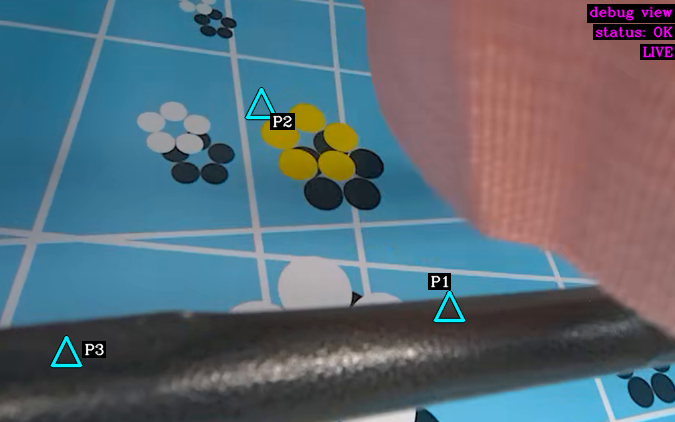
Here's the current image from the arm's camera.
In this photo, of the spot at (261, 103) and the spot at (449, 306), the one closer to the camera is the spot at (449, 306).
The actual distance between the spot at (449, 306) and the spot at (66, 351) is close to 5.1 cm.
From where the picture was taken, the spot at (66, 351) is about 7.1 cm away.
